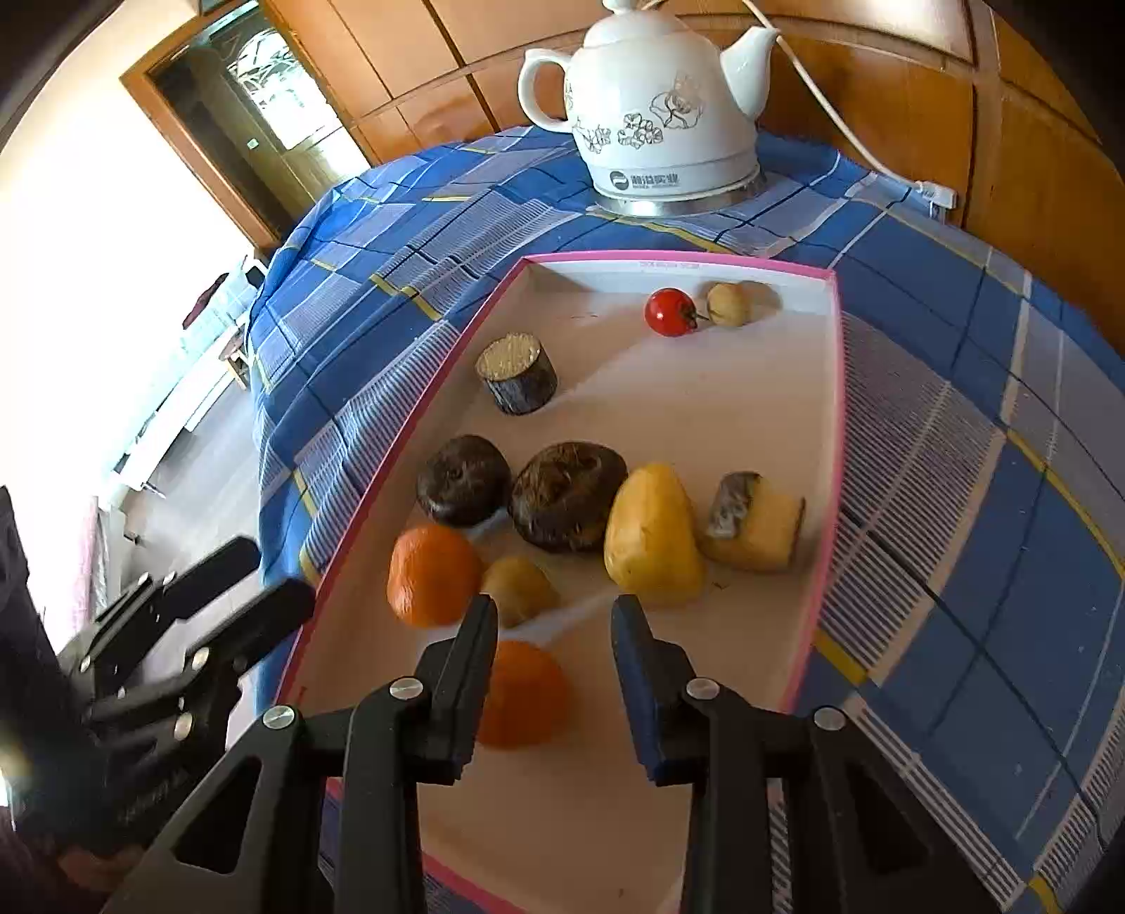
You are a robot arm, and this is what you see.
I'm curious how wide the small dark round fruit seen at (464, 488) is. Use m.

Probably around 0.042m.

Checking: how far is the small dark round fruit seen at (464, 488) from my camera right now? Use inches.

Roughly 6.9in.

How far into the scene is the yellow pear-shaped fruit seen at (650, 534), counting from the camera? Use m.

Looks like 0.131m.

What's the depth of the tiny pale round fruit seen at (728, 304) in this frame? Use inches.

The tiny pale round fruit seen at (728, 304) sits about 7.3in away.

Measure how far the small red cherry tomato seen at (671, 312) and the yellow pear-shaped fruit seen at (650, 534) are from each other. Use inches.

approx 4.7in

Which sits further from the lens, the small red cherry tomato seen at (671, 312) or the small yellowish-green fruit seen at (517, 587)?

The small red cherry tomato, it's more distant.

